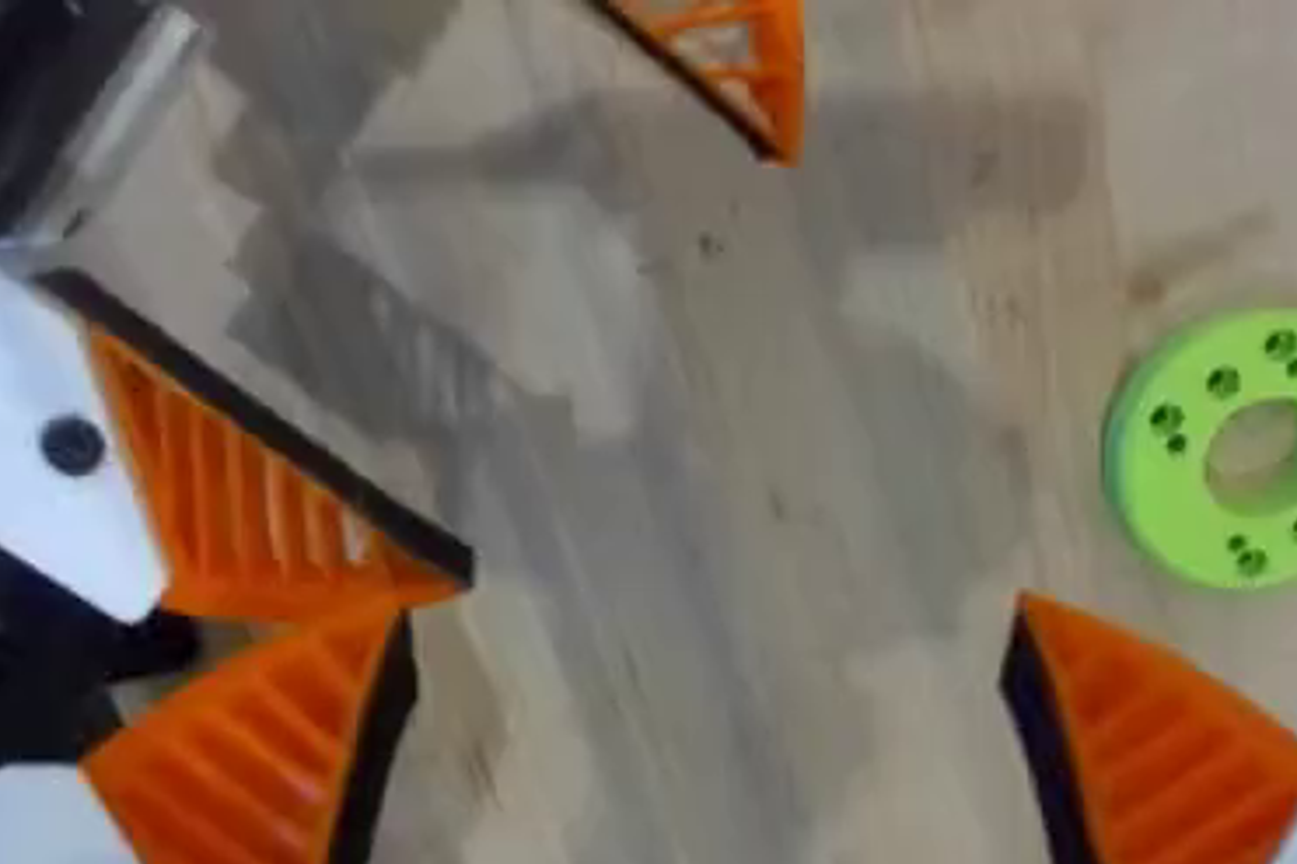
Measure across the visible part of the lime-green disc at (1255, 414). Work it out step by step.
True size ≈ 8.6 cm
Edges: (1255, 313), (1255, 585)
Apparent size = 585 - 313 = 272 px
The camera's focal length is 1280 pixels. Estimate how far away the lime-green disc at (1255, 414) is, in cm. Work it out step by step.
Distance from the camera = focal length × true size / apparent size = 1280 × 8.6 / 272 = 40.5 cm
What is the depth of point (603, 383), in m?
0.399
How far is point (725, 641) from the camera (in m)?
0.431
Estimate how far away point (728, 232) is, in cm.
38.2
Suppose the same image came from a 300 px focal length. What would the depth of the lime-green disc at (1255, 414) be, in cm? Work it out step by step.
Distance from the camera = focal length × true size / apparent size = 300 × 8.6 / 272 = 9.5 cm
